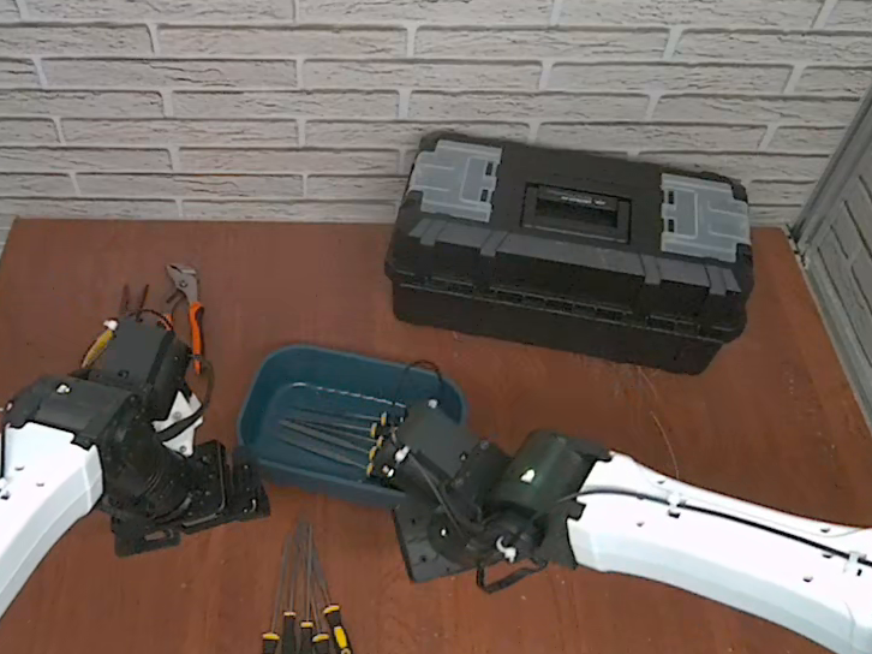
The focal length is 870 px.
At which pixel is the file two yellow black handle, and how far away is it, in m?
(287, 622), 0.872 m
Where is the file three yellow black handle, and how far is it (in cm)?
(305, 634), 86.7 cm
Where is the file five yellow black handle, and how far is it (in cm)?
(341, 644), 85.6 cm
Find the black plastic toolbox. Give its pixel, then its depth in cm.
(589, 256), 97.2 cm
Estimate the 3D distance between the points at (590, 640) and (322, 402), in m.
0.39
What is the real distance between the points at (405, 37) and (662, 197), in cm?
36.0
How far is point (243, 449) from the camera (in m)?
0.76
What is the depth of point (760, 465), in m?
1.01
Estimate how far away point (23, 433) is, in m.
0.56
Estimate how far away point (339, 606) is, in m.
0.89
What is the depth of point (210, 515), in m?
0.71
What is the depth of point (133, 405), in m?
0.60
